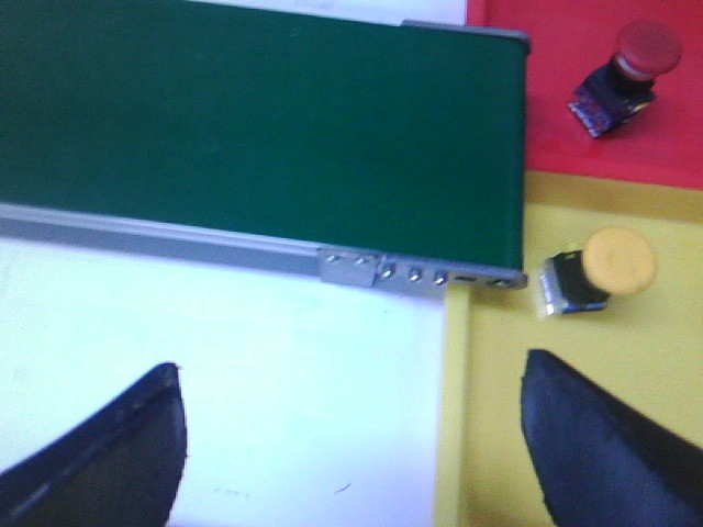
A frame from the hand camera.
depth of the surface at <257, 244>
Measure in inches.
11.5 inches
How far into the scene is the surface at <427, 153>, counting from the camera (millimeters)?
306 millimeters
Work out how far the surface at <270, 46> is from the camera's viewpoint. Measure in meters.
0.323 meters
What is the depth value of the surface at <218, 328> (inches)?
13.5 inches
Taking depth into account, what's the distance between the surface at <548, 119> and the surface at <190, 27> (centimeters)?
24.9 centimeters
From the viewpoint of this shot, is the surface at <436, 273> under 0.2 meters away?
Nope
